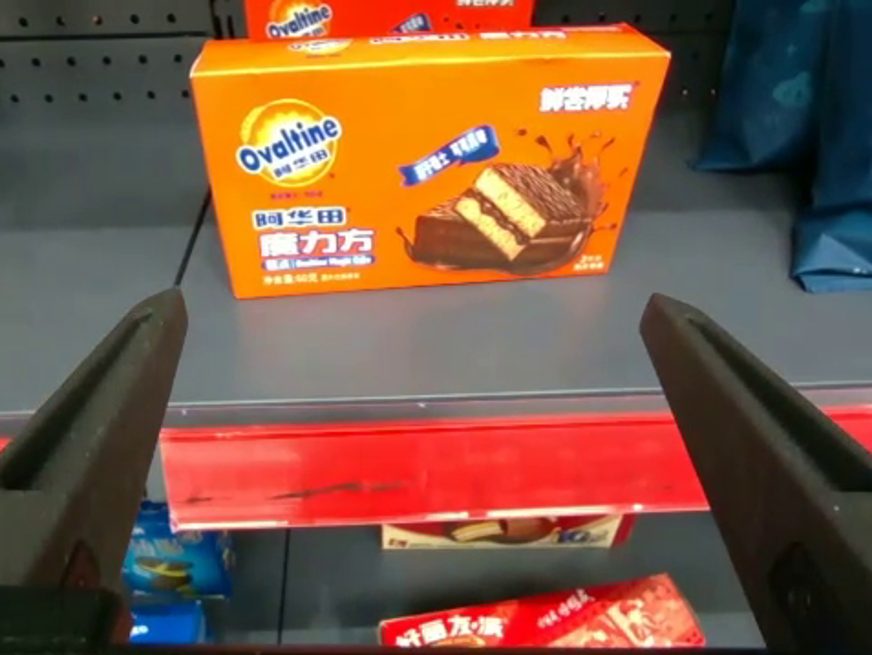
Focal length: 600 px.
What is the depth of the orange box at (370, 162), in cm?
24.2
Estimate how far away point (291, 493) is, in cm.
23.0
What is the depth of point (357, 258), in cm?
26.6
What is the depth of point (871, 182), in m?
0.267
